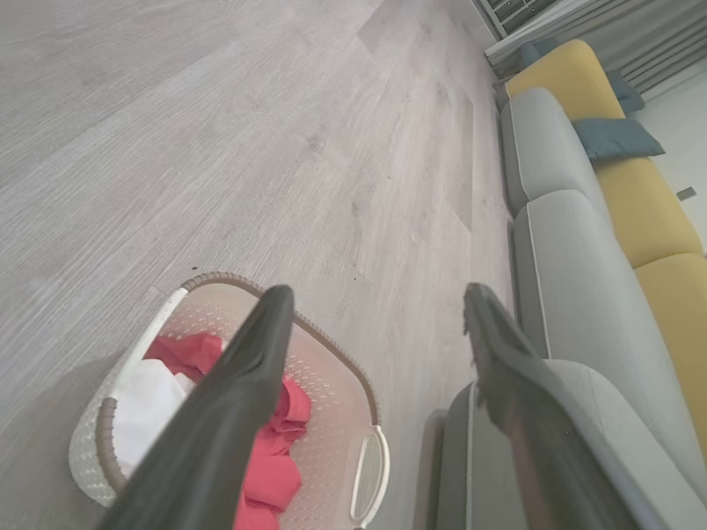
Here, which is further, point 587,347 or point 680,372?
point 680,372

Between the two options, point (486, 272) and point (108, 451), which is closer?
point (108, 451)

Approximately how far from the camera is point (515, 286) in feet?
5.459

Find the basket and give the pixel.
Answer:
(349, 434)

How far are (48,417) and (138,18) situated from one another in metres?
0.662

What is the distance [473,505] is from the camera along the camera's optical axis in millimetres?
674

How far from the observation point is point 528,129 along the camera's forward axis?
92.46 inches

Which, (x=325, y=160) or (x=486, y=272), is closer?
(x=325, y=160)

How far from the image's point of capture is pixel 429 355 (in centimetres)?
99.6

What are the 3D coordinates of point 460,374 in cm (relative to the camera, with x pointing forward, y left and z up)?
(106.8, -26.6, -27.4)

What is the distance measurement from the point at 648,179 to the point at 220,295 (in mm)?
2685

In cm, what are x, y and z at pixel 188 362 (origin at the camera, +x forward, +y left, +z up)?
(50.5, 18.6, -10.9)

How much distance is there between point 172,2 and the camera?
2.724ft

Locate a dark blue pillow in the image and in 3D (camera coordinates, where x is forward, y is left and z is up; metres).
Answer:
[614, 136], at (2.622, -1.701, 0.842)

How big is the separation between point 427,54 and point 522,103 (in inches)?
35.65

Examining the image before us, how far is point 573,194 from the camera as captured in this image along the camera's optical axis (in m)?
1.775

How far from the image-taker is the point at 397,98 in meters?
1.544

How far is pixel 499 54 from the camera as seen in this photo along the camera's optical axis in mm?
3584

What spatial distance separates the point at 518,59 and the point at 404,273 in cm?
330.7
